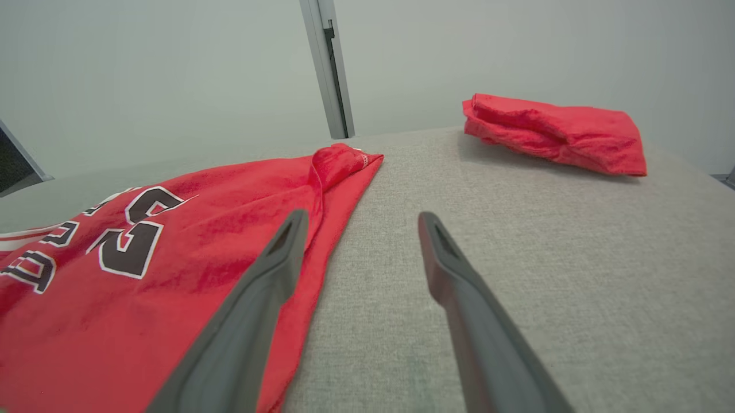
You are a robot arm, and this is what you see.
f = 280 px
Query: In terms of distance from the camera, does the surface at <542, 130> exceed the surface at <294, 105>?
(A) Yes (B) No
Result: B
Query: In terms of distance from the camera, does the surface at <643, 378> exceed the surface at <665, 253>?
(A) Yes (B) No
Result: B
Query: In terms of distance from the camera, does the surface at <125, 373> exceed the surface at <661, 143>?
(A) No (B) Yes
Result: A
